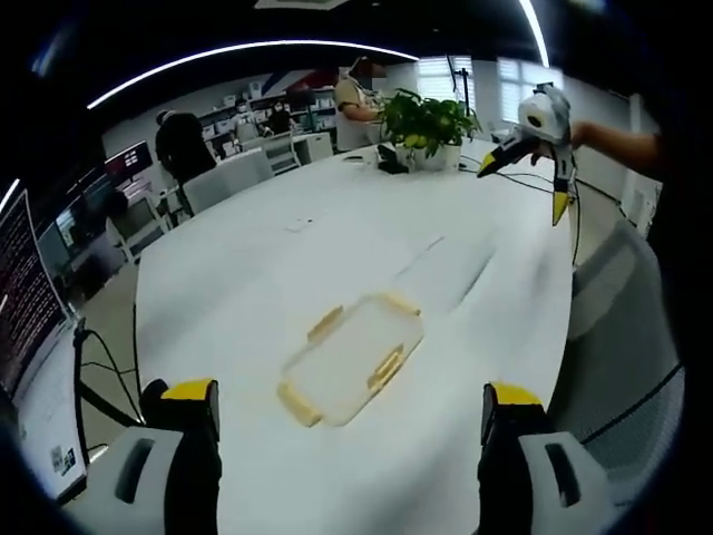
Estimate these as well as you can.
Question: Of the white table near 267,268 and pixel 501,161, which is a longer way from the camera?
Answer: the white table near 267,268

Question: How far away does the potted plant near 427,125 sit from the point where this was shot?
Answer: 26.8 inches

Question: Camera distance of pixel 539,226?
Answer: 17.6 inches

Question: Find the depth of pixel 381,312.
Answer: 12.7 inches

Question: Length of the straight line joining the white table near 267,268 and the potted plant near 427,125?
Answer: 28.0 inches

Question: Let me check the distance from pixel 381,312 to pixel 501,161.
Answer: 12.0 inches

